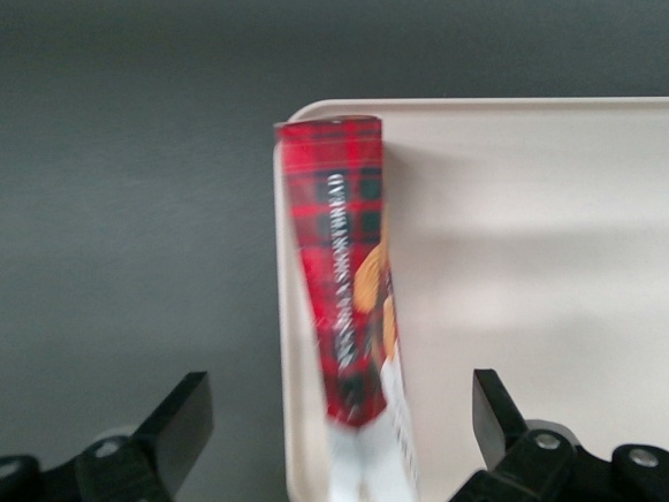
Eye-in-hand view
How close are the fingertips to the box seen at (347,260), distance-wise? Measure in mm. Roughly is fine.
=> The box seen at (347,260) is 49 mm away.
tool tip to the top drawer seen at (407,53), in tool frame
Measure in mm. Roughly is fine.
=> This photo doesn't show any top drawer.
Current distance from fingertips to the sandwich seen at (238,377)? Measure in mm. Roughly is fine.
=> I'd need a view that shows the sandwich, and this one doesn't.
